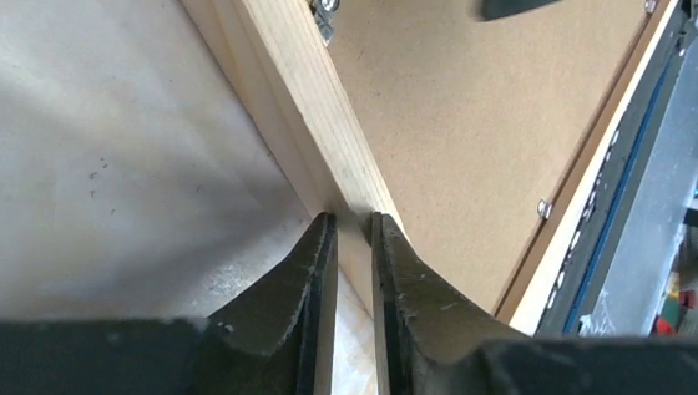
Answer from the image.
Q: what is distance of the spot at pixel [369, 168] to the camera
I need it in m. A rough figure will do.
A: 0.14
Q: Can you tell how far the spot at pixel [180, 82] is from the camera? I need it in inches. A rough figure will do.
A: 5
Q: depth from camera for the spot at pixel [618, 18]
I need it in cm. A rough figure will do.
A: 33
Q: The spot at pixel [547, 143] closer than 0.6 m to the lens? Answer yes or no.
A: Yes.
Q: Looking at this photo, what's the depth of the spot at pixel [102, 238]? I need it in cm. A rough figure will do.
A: 11
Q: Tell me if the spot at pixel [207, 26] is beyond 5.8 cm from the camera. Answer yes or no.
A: Yes.
